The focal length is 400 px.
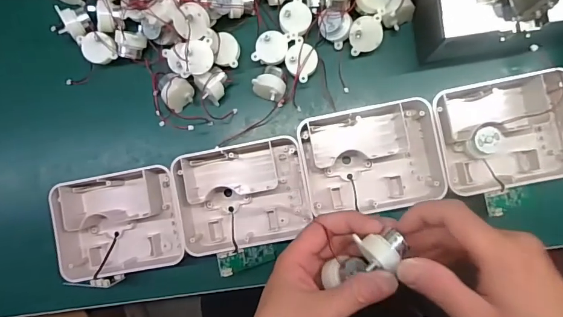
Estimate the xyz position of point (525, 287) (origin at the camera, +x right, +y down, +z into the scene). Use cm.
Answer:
(14.5, 7.6, 23.8)

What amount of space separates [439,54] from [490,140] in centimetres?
9.1

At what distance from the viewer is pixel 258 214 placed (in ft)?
1.366

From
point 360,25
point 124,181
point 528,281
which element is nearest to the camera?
point 528,281

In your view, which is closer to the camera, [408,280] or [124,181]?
[408,280]

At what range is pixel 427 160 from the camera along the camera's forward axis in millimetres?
406

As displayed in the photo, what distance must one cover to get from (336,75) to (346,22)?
0.053 m

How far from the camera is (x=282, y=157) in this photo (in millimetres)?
419

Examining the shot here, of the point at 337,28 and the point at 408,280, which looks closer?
the point at 408,280

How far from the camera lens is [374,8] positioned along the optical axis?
383 millimetres

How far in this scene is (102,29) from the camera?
0.418 metres

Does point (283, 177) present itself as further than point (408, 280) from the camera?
Yes

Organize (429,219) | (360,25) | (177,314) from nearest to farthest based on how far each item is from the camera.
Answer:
1. (429,219)
2. (360,25)
3. (177,314)

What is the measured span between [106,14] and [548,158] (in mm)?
467

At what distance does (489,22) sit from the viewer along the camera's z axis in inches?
13.17

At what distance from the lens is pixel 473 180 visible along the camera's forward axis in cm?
39.3

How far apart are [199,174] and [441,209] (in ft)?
0.802

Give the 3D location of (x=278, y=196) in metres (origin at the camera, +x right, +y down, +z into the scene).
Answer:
(-0.003, 0.039, 0.419)

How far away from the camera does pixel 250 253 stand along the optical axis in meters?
0.398

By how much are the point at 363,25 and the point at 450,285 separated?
254 mm

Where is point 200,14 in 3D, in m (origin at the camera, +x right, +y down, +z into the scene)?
(-0.074, -0.133, 0.371)

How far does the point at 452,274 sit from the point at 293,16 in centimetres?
27.9

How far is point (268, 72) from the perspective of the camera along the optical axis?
0.409 meters
